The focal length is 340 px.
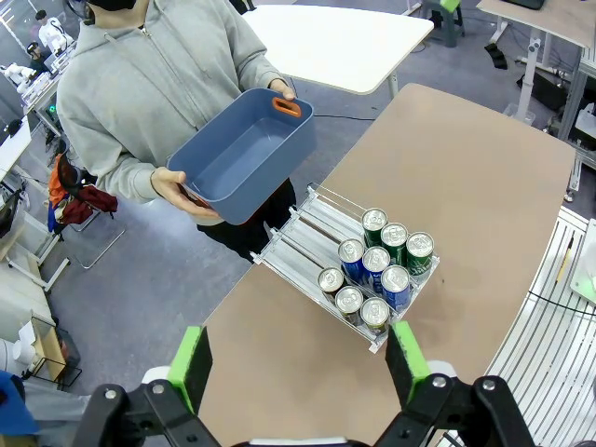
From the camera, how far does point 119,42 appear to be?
1.782ft

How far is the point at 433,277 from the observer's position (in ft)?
2.277

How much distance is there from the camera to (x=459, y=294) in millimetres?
656

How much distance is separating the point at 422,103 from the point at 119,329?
2.130 metres

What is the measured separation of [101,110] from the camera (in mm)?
586

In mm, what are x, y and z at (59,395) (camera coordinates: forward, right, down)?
(1382, -1363, 961)

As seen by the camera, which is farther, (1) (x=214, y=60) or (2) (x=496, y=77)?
(2) (x=496, y=77)

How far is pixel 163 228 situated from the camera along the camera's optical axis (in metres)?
2.257

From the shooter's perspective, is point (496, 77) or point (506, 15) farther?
point (496, 77)

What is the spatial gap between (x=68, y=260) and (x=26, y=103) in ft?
5.789

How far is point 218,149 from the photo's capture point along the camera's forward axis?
0.732 m

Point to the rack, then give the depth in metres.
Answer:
[295, 244], 0.830 metres

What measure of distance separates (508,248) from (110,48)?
97.3 centimetres

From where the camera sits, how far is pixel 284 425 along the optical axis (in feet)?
2.051

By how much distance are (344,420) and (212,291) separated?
4.639 ft

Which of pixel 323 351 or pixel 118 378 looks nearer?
pixel 323 351

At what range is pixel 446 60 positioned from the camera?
2360 millimetres

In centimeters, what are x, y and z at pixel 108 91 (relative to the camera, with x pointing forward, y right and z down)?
(57.6, -39.2, -27.8)
